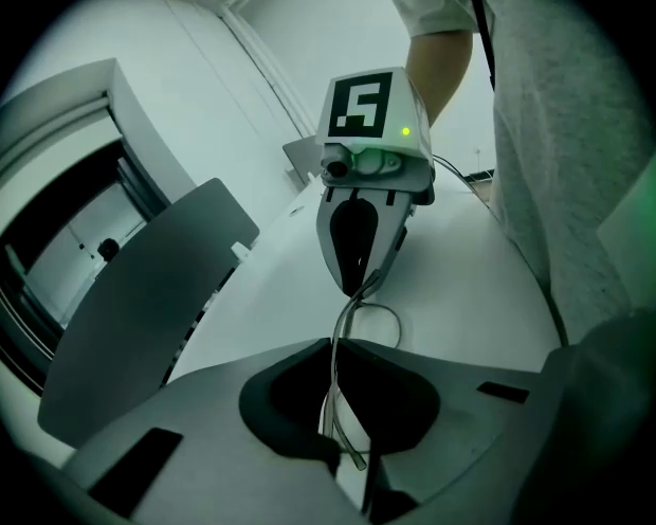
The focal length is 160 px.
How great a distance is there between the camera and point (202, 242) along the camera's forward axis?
37.7 centimetres

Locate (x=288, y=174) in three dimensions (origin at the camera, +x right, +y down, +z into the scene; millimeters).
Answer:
(-251, -554, 915)

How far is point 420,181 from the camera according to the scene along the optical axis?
0.106m

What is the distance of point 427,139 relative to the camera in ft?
0.325

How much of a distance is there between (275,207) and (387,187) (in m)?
0.754

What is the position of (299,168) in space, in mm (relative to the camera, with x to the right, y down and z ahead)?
(-161, -530, 822)

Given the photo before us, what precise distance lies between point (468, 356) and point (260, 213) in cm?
77.7

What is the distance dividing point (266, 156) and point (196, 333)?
0.896m

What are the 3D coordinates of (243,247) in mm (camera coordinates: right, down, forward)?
(-272, -49, 484)

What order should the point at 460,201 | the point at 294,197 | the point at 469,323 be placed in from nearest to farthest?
the point at 469,323 < the point at 460,201 < the point at 294,197

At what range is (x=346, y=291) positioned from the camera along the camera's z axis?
6.09 inches

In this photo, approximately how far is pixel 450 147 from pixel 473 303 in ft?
5.726

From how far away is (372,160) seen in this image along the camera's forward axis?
4.54 inches

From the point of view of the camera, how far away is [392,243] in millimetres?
128

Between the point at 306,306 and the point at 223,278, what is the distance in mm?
352

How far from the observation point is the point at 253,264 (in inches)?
16.66

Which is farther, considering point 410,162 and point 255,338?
point 255,338

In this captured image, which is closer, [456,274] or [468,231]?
[456,274]

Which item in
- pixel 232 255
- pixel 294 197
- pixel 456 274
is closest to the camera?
pixel 456 274

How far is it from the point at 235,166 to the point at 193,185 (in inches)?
8.82

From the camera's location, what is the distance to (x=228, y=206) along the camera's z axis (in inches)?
17.90

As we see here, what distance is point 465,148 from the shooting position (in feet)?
3.270

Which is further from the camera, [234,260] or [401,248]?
[234,260]
